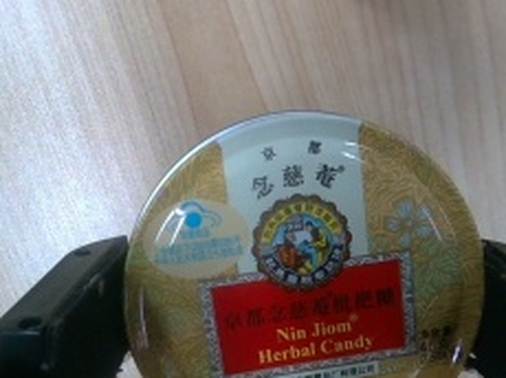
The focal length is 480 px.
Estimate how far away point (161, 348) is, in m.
0.084
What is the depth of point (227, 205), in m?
0.079
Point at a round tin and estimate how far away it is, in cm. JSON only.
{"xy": [304, 280], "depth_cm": 8.2}
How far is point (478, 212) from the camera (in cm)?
16.6
